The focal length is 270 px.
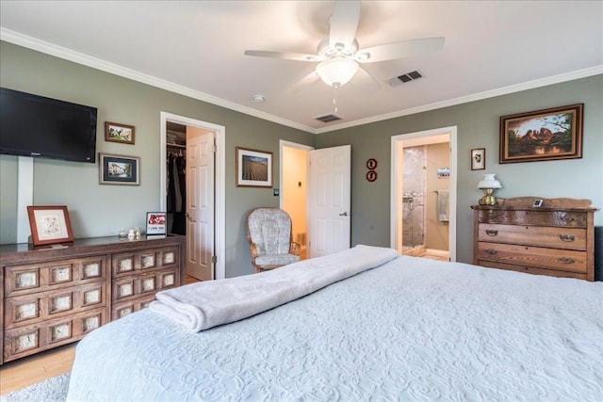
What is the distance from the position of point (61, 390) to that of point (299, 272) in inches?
64.9

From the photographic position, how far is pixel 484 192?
3.25 meters

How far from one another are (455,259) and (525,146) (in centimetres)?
151

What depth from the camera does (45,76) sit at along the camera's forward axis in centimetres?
229

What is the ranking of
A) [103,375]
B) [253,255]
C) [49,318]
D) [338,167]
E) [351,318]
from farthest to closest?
1. [338,167]
2. [253,255]
3. [49,318]
4. [351,318]
5. [103,375]

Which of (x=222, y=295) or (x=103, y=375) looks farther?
(x=222, y=295)

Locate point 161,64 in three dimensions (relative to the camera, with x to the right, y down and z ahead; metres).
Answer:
(-1.33, -1.30, 2.60)

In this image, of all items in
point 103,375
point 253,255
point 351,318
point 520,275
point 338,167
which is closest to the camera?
point 103,375

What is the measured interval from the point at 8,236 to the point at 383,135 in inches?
168

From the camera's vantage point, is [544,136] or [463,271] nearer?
[463,271]

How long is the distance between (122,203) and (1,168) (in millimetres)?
862

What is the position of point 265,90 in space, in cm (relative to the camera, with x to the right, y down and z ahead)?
(-42, -129, 318)

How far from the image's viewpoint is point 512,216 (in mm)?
2682

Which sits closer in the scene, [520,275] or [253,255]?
[520,275]

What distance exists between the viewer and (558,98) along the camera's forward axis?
9.36ft

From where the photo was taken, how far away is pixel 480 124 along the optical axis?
332 centimetres

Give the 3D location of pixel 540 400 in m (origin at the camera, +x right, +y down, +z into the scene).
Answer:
(0.52, 0.44, 0.60)

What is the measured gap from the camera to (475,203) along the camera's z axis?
10.9 ft

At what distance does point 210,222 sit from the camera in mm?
3648

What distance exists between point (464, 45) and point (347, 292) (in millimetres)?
2247

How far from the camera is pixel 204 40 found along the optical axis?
7.25 feet

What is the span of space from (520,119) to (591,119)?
55cm

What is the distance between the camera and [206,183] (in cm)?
371
